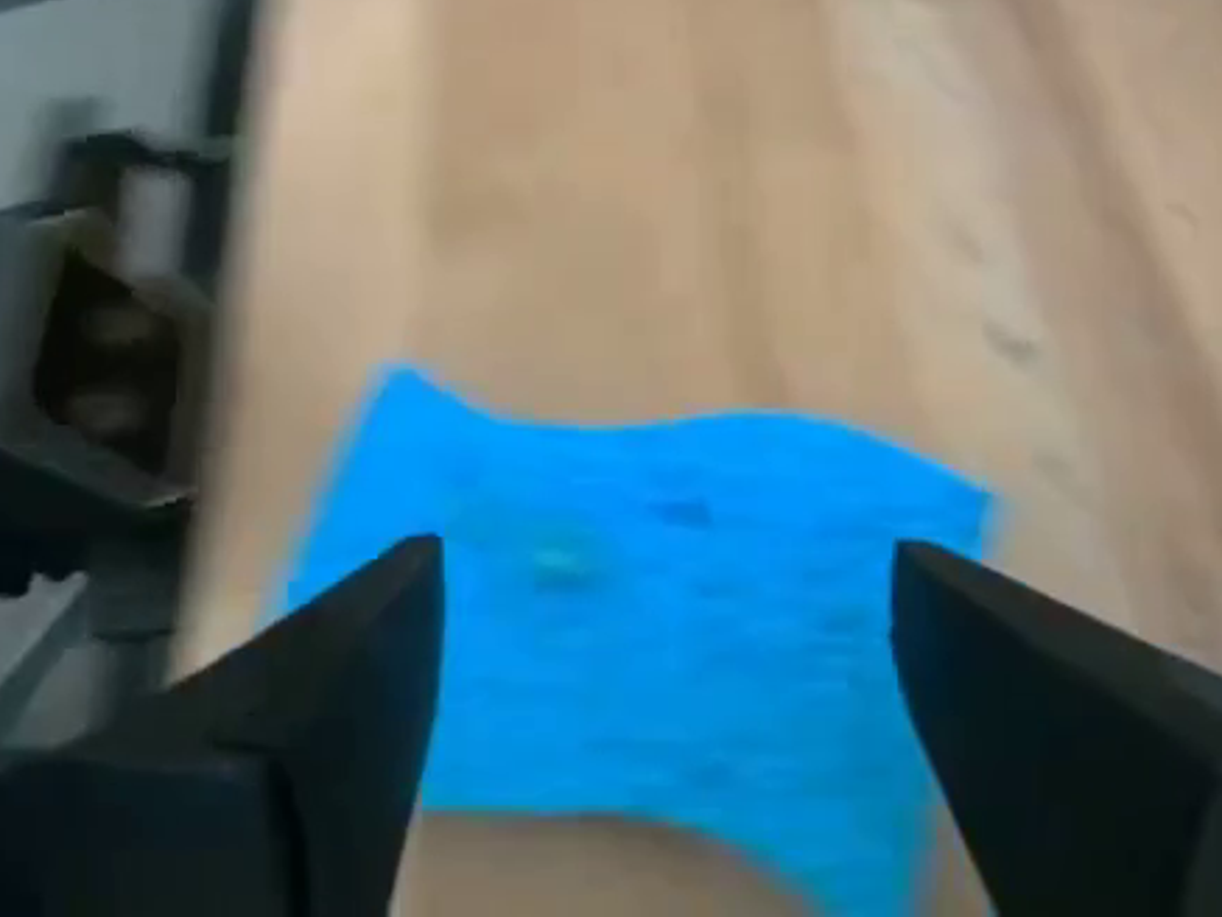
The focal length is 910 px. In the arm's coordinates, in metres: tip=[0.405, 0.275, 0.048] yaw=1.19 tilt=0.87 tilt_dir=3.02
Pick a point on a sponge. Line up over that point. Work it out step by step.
Sponge: at (636, 694)
Where the gripper would land: (724, 652)
Error right in the image ≈ -0.015 m
Error up in the image ≈ -0.006 m
Image right, in the arm's axes = (cos(yaw), sin(yaw)) = (cos(1.19), sin(1.19)) = (0.372, 0.928)
Image up, in the arm's axes = (-sin(yaw), cos(yaw)) = (-0.928, 0.372)
Move = error right × image right + error up × image up = -0.015 × (0.372, 0.928) + (-0.006) × (-0.928, 0.372) = (0.000, -0.016) m
Goal = tip + move = (0.405, 0.275) + (0.000, -0.016) = (0.405, 0.259) m
Distance to move = √(0.000² + (-0.016)²) = 0.016 m
Lined up already (within 0.02 m)? 0.016 < 0.02, so yes
